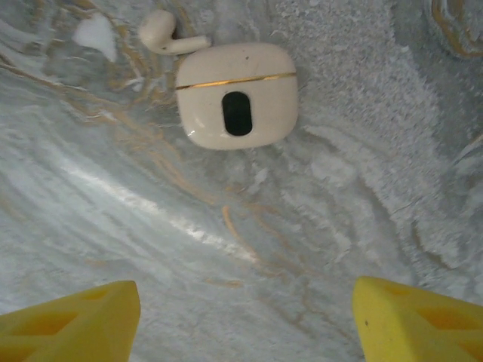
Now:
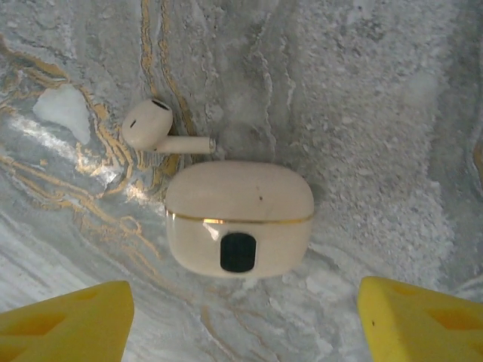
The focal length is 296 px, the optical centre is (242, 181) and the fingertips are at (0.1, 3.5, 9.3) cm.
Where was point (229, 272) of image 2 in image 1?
[234, 136]
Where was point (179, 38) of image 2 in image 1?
out of view
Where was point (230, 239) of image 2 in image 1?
[229, 100]
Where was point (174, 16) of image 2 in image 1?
out of view
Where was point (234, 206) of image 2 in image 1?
[226, 69]
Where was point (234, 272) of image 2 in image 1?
[238, 136]
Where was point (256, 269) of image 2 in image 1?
[255, 130]
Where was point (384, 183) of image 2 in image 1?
[359, 56]
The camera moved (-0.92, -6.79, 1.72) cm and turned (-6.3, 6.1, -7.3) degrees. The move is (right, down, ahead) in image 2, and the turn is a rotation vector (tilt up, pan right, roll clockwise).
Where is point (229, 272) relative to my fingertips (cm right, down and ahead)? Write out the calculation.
Match in image 1: (234, 136)
Lens distortion: small
With the camera's turn undone = (234, 136) rotated by (6.3, -6.1, 7.3) degrees = (210, 99)
Parallax in y = 99 - 272 = -173 px
Pixels from centre = 99 - 181 = -82 px
Depth = (focal length * move down - pixels from centre * move ahead) / parallax = (296 * (-6.79) - (-82) * 1.72) / (-173) = (-2009.84 - (-141.04)) / (-173) = -1868.8 / (-173) = 10.8 cm
Right of the camera = (x - centre x) * depth / focal length = (229 - 242) * 10.8 / 296 = -0.5 cm
Down from the camera = (y - centre y) * depth / focal length = (272 - 181) * 10.8 / 296 = 3.3 cm
From the fingertips = (right, down, depth) - fingertips = (-0.5, 3.3, 10.8) - (0.1, 3.5, 9.3) = (-0.6, -0.2, 1.5) cm
Between the fingers? maybe
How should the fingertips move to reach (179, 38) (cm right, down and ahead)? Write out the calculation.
Match in image 1: out of view, so can't triangulate
Depth ~ 9.7 cm
Right of the camera = (x - centre x) * depth / focal length = (179 - 242) * 9.7 / 296 = -2.1 cm
Down from the camera = (y - centre y) * depth / focal length = (38 - 181) * 9.7 / 296 = -4.7 cm
From the fingertips = (right, down, depth) - fingertips = (-2.1, -4.7, 9.7) - (0.1, 3.5, 9.3) = (-2.2, -8.2, 0.4) cm
Between the fingers? no
